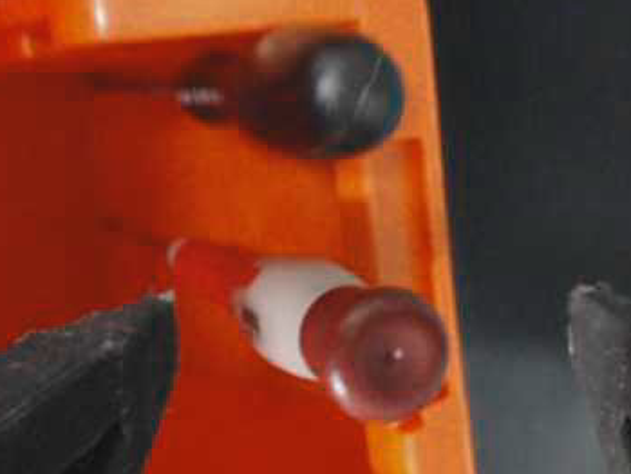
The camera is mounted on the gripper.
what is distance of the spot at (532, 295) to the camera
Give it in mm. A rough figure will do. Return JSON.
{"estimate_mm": 383}
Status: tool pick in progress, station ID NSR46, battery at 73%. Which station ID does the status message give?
The station ID is NSR46.
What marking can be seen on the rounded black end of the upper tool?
There is a thin, pale line across it, like a scratch or seam.
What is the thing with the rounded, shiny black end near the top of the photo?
A screwdriver
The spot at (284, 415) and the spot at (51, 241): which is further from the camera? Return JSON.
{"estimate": "spot at (51, 241)"}
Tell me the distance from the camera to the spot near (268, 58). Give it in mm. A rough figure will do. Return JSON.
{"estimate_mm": 175}
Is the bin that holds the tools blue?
No, the bin is orange.
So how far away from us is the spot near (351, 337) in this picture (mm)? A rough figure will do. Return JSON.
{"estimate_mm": 162}
